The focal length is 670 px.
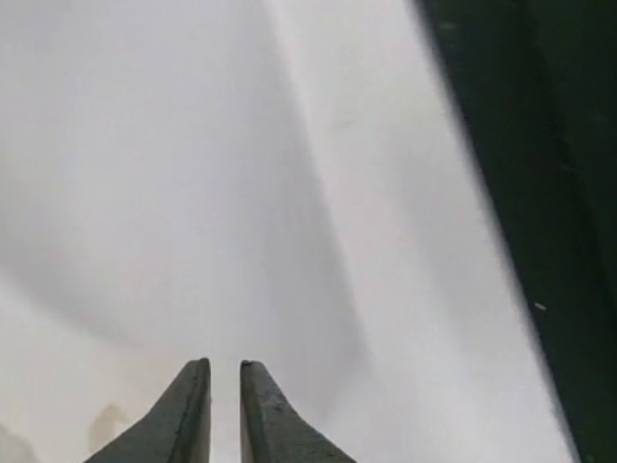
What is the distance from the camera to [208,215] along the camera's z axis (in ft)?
1.142

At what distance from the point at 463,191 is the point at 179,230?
14.7 centimetres

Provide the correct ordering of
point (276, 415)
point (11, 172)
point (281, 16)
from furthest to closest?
point (11, 172)
point (281, 16)
point (276, 415)

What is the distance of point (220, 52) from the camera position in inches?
12.23

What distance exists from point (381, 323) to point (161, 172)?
0.447 feet

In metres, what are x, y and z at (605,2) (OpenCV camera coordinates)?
(0.105, -0.081, 0.261)

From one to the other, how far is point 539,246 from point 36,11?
262 mm

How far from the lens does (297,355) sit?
14.52 inches

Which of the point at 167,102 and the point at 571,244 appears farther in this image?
the point at 167,102

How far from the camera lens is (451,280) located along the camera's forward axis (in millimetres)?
324

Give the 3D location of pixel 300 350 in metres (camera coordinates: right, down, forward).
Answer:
(-0.005, 0.065, 0.366)

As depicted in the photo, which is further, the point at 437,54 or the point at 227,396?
the point at 227,396

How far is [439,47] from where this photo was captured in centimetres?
28.5

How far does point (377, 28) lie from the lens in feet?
0.944

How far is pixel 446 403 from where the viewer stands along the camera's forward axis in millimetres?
354

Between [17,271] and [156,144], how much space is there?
14.3 cm

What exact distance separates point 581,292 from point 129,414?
28.3 cm

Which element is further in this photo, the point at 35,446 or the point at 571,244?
the point at 35,446

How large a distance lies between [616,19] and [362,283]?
5.97 inches

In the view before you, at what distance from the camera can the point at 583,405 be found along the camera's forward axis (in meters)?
0.332

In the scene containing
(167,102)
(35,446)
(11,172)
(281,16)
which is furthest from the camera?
(35,446)

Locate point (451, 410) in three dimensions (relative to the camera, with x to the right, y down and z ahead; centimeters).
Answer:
(7.4, 9.4, 35.5)

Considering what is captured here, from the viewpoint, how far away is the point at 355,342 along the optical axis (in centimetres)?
35.4
